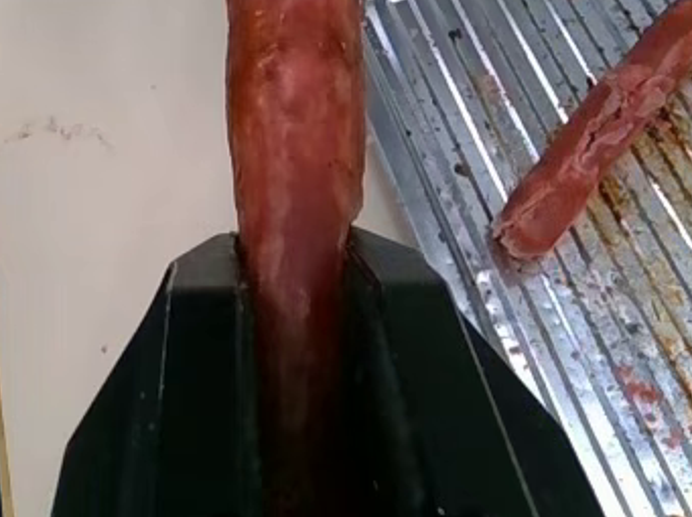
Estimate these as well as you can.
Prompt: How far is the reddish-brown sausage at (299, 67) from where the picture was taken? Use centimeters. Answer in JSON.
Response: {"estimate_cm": 8.8}

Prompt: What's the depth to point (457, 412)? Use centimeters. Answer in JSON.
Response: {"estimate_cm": 6.5}

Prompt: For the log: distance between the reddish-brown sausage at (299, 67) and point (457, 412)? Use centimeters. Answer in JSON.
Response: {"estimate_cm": 4.2}

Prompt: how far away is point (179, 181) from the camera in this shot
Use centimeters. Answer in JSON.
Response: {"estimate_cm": 25.4}

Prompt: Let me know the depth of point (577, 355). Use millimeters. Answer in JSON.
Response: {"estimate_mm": 207}

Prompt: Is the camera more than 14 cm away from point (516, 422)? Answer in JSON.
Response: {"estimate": false}

